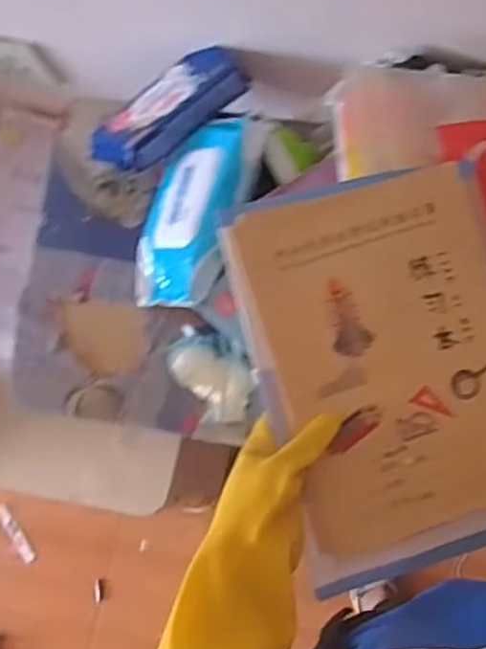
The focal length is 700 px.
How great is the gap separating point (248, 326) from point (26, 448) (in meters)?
0.719

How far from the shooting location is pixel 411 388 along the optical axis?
502 millimetres

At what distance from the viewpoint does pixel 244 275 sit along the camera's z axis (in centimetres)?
52.6

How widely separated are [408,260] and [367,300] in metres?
0.043

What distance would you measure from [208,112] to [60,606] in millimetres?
1096

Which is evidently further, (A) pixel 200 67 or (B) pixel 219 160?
(A) pixel 200 67

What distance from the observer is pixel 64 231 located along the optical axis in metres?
0.752

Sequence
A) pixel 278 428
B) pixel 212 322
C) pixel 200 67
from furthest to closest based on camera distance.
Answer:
pixel 200 67 → pixel 212 322 → pixel 278 428

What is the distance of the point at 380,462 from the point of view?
49.6 centimetres

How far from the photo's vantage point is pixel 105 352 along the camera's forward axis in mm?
718

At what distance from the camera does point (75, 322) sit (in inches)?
28.81

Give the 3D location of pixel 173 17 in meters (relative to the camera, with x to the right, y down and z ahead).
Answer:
(-0.185, -0.909, 2.288)

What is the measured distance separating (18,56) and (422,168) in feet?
1.703

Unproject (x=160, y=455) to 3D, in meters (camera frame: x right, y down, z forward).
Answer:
(-0.117, 0.198, 1.064)

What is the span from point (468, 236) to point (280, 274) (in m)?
0.146

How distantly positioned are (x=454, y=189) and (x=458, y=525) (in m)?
0.257

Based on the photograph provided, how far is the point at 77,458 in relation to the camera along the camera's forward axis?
110.2 cm

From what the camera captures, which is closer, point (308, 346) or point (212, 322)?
point (308, 346)

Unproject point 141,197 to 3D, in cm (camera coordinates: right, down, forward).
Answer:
(-9.6, -12.4, 75.2)

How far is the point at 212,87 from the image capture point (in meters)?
0.713

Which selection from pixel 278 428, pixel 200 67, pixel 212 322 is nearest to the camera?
pixel 278 428

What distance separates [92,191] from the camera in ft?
2.483
